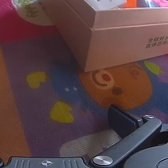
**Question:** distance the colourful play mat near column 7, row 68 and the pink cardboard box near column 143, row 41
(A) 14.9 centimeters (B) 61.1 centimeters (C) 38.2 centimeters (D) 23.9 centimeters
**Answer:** A

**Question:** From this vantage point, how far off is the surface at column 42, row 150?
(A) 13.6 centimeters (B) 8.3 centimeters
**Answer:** A

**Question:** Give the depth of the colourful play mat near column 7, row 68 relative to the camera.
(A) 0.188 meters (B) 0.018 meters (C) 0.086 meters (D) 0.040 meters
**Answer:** A

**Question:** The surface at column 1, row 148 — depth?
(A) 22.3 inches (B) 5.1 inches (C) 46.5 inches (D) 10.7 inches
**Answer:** B

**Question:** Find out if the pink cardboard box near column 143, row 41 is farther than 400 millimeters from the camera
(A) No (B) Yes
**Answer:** A

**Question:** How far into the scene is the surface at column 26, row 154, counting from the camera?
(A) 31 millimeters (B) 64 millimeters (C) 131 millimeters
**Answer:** C

